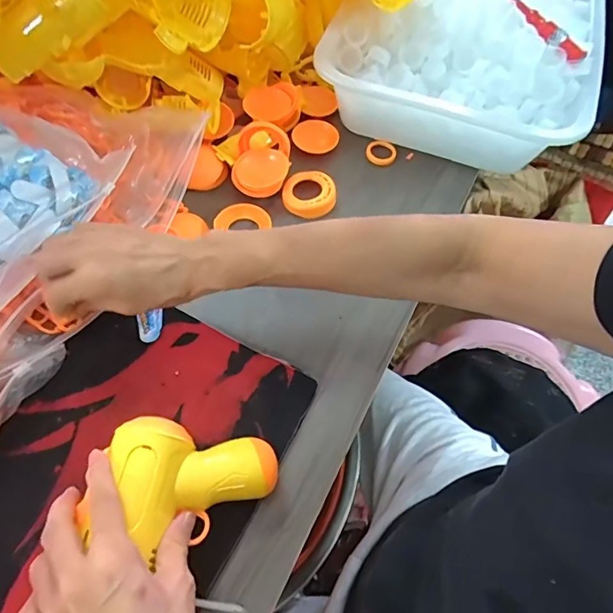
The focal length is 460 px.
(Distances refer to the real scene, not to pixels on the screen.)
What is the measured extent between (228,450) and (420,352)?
49.1 centimetres

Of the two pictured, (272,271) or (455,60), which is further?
(455,60)

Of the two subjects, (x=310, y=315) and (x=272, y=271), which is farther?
(x=310, y=315)

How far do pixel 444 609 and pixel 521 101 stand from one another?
18.71 inches

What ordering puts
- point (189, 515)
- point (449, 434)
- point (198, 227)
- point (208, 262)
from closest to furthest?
point (189, 515) < point (208, 262) < point (198, 227) < point (449, 434)

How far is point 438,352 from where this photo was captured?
2.399ft

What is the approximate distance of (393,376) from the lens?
62.9cm

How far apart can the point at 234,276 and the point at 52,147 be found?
23.4 centimetres

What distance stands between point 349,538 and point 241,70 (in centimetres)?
56.5

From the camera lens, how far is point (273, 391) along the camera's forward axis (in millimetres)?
394

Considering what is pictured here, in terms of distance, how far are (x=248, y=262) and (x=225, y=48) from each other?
319mm

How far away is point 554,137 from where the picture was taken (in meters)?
0.442

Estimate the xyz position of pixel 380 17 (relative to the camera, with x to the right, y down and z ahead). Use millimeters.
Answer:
(82, -322, 509)

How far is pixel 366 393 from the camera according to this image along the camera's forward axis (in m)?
0.401

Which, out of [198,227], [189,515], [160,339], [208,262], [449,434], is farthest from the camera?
[449,434]

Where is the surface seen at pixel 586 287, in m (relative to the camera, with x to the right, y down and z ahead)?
(0.160, -0.011, 0.261)

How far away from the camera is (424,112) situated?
18.12 inches

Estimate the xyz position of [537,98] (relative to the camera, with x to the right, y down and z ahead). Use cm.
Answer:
(24.6, -22.2, 48.7)

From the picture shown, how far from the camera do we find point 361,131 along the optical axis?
54.9 cm

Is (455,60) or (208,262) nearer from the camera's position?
(208,262)

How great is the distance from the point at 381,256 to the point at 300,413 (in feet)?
0.491

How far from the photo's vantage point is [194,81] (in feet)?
1.705

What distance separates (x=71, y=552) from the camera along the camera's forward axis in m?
0.263
